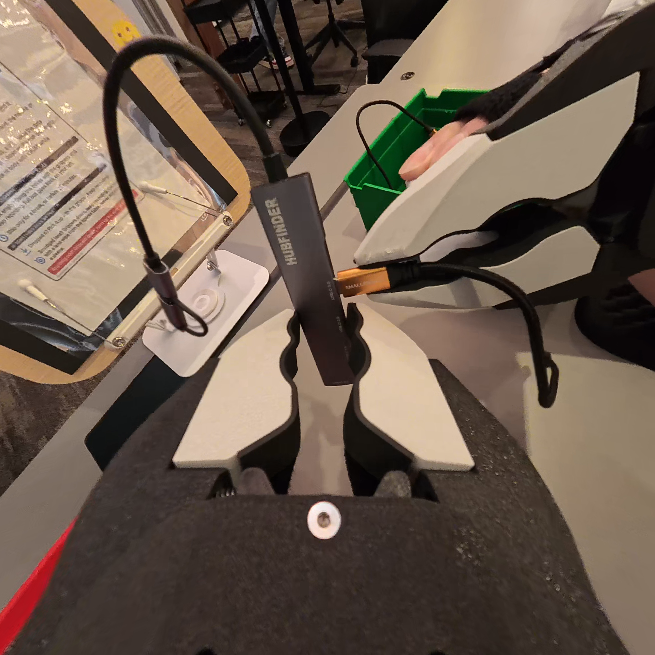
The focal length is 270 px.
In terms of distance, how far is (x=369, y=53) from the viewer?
3.095ft

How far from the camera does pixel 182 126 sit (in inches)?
12.36

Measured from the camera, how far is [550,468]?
26.3cm

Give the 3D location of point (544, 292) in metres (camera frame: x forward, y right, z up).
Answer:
(0.119, 0.094, 0.015)

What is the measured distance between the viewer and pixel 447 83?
2.073 ft

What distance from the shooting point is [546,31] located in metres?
0.612

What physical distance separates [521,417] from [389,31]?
4.540ft

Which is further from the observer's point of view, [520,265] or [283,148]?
[283,148]

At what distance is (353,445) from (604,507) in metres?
0.316

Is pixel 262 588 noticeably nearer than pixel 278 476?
Yes

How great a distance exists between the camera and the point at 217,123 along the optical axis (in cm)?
251.1

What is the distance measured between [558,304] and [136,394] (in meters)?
0.612

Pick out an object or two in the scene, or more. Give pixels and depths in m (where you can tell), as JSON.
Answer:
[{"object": "black braided usb-c cable", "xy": [514, 294]}, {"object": "green bin", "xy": [375, 184]}, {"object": "clear-covered sign board", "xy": [71, 212]}, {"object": "pale grey desk", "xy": [584, 461], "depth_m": 0.258}, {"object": "dark grey hub", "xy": [305, 273], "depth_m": 0.112}]

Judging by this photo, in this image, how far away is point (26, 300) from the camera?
10.44 inches

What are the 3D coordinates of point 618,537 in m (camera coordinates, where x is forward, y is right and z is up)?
(0.231, 0.245, -0.176)

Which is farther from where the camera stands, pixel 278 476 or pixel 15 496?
pixel 15 496

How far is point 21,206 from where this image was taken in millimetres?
250
